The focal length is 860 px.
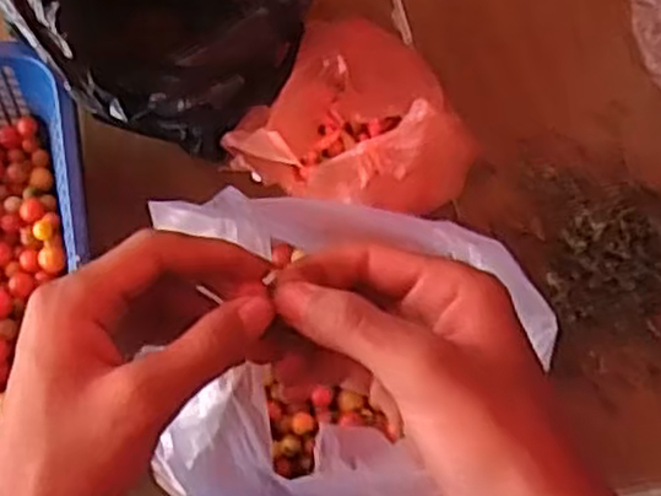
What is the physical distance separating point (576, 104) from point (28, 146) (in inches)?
17.20

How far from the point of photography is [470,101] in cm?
71.1

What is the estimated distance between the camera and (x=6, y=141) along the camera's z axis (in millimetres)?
638

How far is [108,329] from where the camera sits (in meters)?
0.291

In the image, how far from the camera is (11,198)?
24.27 inches

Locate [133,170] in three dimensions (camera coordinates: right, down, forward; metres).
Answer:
(-0.161, -0.063, 0.677)

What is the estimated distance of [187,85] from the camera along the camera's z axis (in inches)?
21.42

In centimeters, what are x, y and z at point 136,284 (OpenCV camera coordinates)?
(-6.9, 1.3, 29.9)

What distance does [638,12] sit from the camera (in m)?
0.744

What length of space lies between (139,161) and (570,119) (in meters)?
0.343

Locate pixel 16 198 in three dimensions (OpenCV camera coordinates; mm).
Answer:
(-237, -36, 618)

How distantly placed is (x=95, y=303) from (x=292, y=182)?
33.7cm

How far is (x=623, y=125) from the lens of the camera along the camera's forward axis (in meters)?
0.724

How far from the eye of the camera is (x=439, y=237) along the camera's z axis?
50.8cm

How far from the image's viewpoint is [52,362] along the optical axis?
278 millimetres
